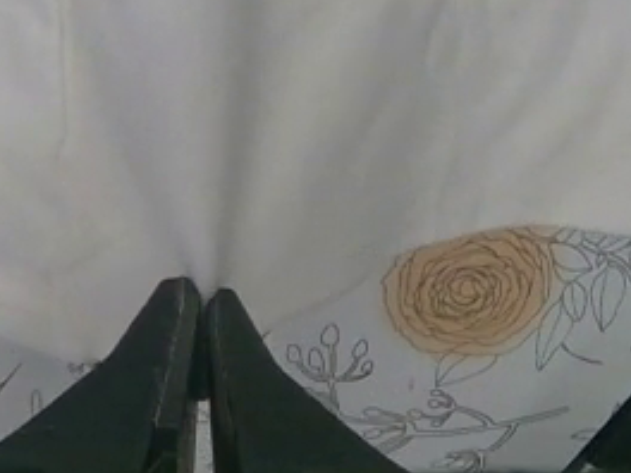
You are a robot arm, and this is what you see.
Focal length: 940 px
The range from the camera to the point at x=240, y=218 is 7.6 inches.
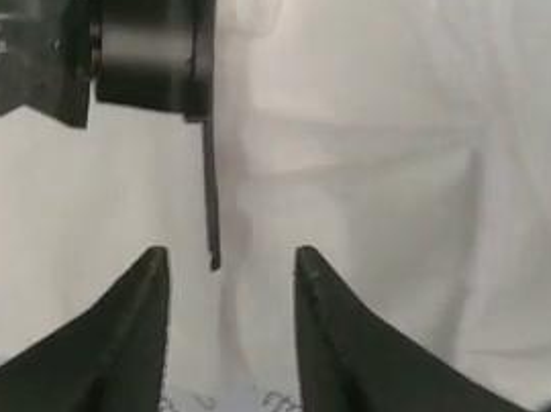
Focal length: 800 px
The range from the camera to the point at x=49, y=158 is 8.7 inches.
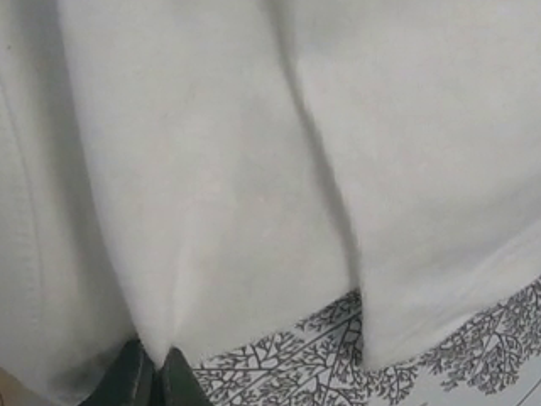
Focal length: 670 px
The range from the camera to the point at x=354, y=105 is 5.2 inches.
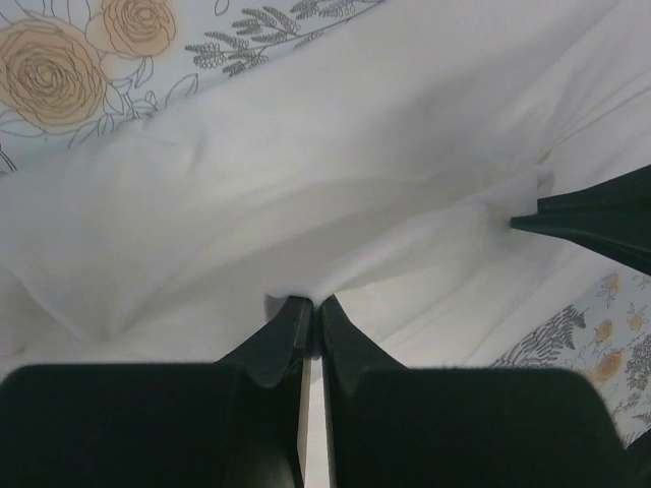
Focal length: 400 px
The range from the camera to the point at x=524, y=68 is 8.9 inches.
